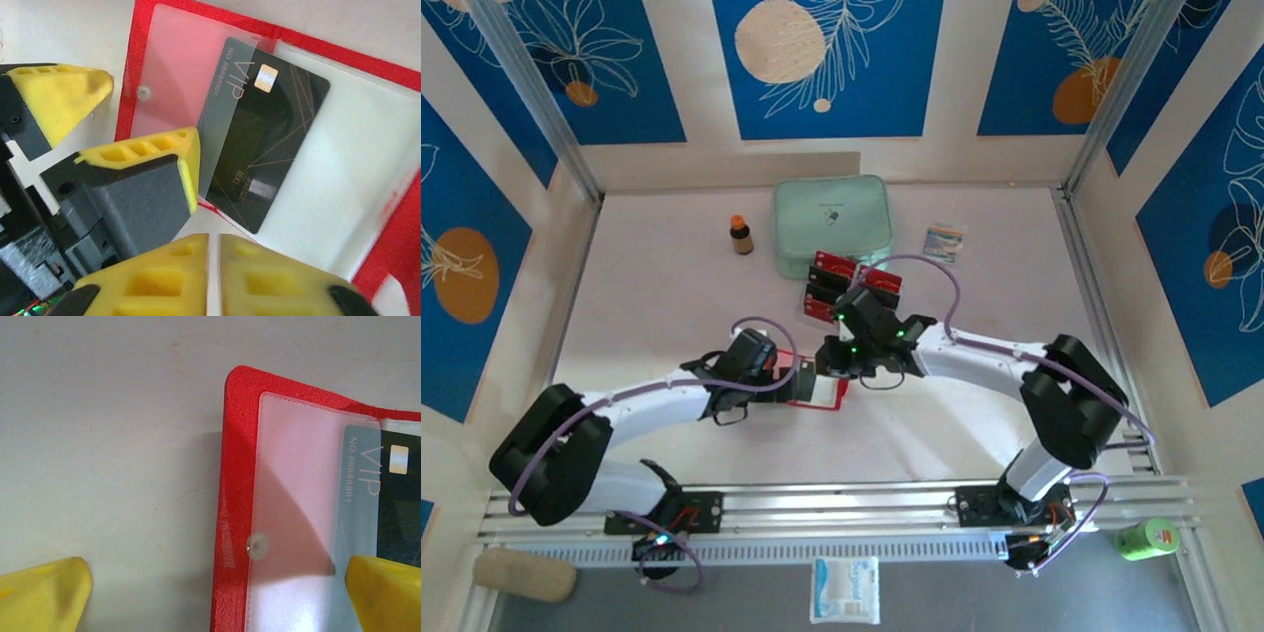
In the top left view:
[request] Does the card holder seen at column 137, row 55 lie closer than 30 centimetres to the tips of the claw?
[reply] yes
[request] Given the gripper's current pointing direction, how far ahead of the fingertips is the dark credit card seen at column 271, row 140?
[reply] Looks like 0.072 metres.
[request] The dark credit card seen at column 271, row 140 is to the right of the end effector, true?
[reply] yes
